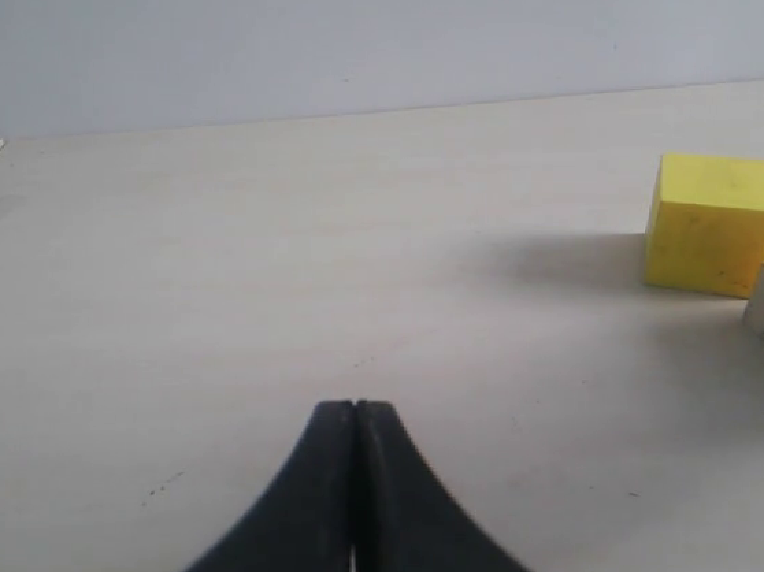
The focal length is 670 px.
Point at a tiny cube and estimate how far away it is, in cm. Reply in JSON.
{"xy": [716, 207], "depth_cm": 36.7}
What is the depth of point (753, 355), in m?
0.359
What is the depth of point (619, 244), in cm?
44.8
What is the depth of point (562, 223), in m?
0.475
